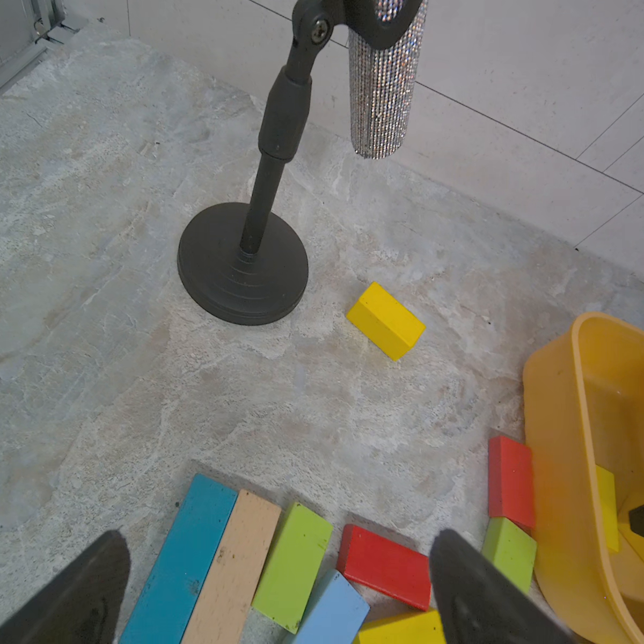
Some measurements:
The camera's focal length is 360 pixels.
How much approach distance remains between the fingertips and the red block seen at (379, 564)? 3.1 inches in the pointing direction.
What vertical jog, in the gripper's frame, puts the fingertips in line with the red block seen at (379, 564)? Looks like 5.2 inches down.
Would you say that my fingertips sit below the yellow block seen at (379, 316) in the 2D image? Yes.
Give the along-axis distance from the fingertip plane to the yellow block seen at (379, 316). The yellow block seen at (379, 316) is 8.0 inches ahead.
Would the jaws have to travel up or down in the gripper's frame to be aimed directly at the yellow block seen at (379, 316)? In the gripper's frame, pointing straight at the yellow block seen at (379, 316) requires the gripper to move down.
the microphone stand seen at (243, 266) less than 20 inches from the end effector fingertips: Yes
